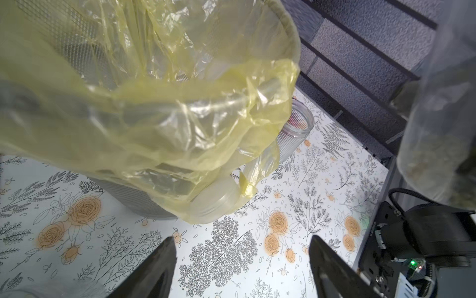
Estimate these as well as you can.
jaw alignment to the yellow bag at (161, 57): Left: 4.1 inches, then up: 3.5 inches
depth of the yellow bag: 8.7 inches
